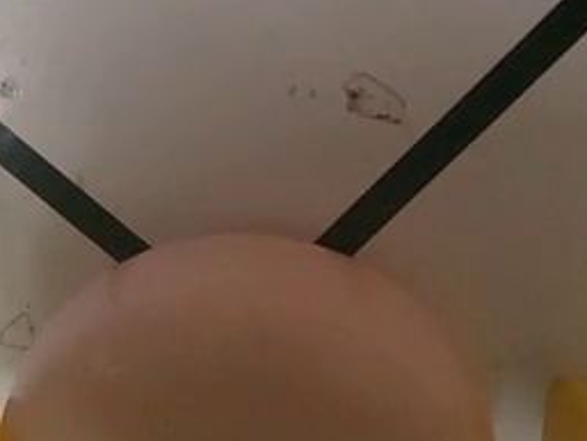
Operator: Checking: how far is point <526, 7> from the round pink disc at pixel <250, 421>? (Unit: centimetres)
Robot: Around 4.5 centimetres.
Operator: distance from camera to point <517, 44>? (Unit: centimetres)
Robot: Maybe 8.6 centimetres.
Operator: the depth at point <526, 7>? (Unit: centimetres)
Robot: 8.4 centimetres.
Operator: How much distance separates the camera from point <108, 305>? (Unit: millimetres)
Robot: 82 millimetres or so.
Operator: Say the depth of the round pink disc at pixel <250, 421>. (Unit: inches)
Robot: 3.0 inches, roughly.
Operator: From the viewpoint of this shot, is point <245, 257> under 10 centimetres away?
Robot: yes
